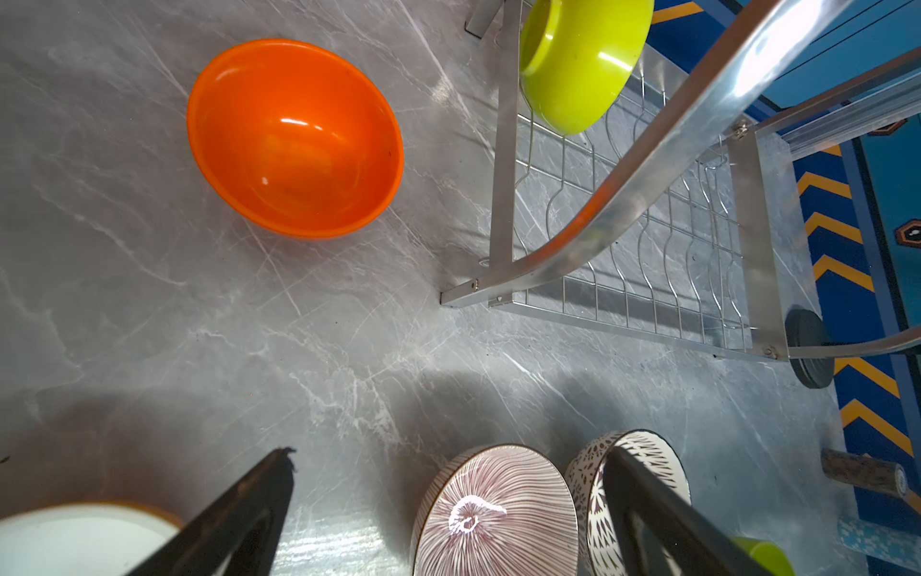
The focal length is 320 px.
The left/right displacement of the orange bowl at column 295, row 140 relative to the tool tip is 0.100m to the left.
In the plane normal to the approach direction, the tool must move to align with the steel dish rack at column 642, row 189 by 0.071m to the right and 0.063m up.
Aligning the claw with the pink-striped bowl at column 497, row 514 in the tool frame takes 0.034m to the right and 0.156m down.
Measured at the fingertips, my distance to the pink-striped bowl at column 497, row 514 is 0.176m.
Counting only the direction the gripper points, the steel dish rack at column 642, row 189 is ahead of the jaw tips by 0.059m.
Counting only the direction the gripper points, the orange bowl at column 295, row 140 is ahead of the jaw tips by 0.163m.
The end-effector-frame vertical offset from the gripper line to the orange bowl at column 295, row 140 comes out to 0.070m up.
